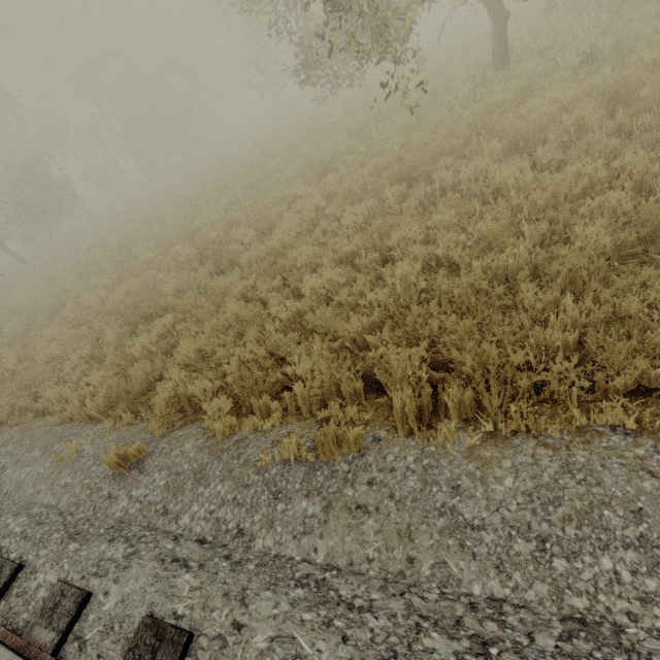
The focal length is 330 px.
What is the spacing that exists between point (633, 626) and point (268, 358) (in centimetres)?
402

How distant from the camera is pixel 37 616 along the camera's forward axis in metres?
2.82

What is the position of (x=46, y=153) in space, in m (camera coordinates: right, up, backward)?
(-20.31, 12.69, -23.67)

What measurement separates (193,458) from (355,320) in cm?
251

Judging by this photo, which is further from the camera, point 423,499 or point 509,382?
point 509,382

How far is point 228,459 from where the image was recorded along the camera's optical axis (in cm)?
347

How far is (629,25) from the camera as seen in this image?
8039 millimetres

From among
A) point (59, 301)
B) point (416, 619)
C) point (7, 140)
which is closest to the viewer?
point (416, 619)

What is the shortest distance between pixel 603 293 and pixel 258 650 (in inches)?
168

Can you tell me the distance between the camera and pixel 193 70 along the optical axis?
29453mm

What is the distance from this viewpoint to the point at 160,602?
2535 millimetres

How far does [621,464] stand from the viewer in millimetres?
2162

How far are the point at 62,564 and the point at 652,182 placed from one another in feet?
26.6

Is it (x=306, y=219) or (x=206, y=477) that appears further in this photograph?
(x=306, y=219)

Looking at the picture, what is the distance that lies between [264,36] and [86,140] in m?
21.7

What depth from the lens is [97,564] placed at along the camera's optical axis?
9.95 feet

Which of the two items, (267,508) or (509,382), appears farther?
(509,382)

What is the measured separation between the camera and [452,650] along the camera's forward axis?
1750 millimetres

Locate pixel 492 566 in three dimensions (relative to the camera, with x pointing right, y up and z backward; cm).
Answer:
(99, -145, -202)

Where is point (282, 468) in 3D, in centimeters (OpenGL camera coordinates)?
(-45, -131, -311)

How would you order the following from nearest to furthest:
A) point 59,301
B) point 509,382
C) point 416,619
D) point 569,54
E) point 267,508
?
1. point 416,619
2. point 267,508
3. point 509,382
4. point 569,54
5. point 59,301

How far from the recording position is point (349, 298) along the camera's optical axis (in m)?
5.26

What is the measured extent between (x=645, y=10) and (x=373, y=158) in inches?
279
